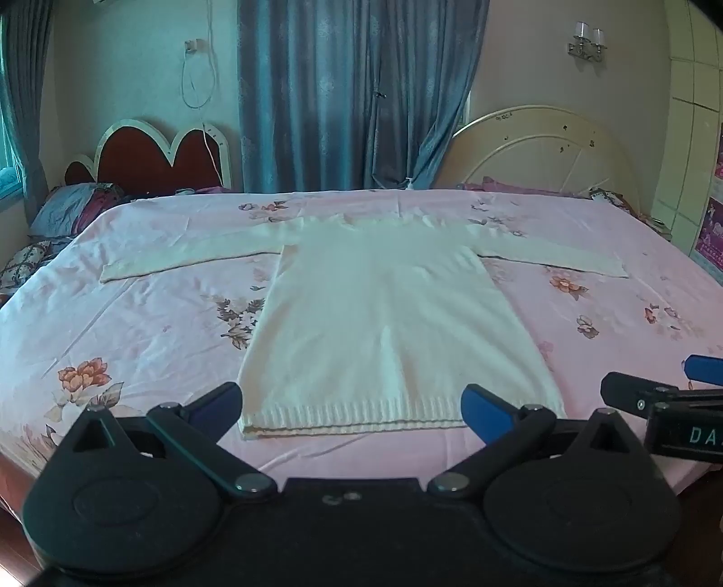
Depth estimate for the bed at column 136, row 325, please. Use inches. A rough figure will do. Spell it out.
Seventeen inches

Less than 30 inches between the lens and the white knit sweater at column 384, row 316? Reply YES or NO.
YES

Tell me how much more distant point column 237, row 212 is than point column 386, row 305. Use inches. A rough figure will do. Spell it out.
Twelve inches

Depth reading at point column 598, row 380, in inches? A rough figure will do. Spell it out.
Fifteen inches

what is distance of point column 587, row 229 to the camera
Use inches. A rough figure will do. Spell it out.
Thirty-one inches

Which is closer to the camera if you compare point column 327, row 270 and point column 523, row 240?
Point column 327, row 270

